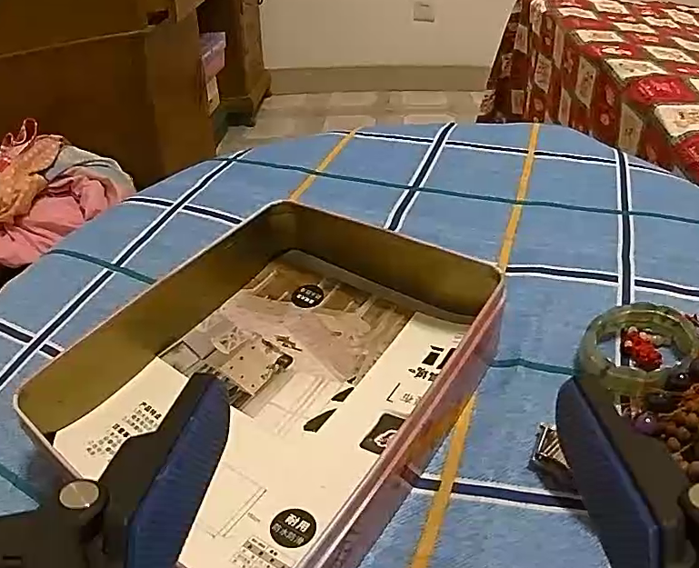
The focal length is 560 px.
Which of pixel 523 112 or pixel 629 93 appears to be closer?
pixel 629 93

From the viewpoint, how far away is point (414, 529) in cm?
21.0

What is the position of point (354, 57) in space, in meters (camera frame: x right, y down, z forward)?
(0.014, -0.933, 2.185)

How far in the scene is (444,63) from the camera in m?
2.175

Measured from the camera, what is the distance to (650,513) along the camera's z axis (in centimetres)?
6.8

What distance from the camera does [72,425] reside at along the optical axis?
247 millimetres

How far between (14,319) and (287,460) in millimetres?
198

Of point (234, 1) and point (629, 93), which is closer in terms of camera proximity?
point (629, 93)

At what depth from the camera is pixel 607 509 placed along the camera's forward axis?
8.1 cm

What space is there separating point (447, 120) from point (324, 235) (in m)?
1.811

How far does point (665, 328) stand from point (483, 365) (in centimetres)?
11.0

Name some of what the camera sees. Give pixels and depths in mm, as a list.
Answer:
- blue plaid table [476,192]: 400 mm
- open pink tin [385,483]: 192 mm

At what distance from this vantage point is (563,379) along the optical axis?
26.5 centimetres

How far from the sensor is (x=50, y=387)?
228 millimetres

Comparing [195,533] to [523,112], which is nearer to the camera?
[195,533]

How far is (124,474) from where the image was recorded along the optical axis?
81 millimetres

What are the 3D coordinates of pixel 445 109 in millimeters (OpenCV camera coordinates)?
(372, -678, 2084)

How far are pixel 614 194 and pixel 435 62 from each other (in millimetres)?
1992
